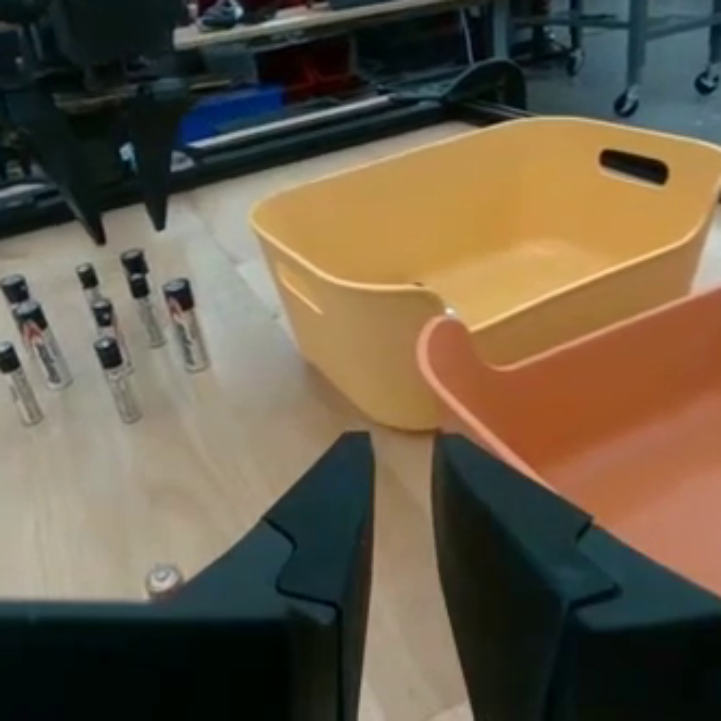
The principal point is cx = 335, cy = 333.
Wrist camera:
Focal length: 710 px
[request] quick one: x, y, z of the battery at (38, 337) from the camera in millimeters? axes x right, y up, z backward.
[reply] -155, -2, -362
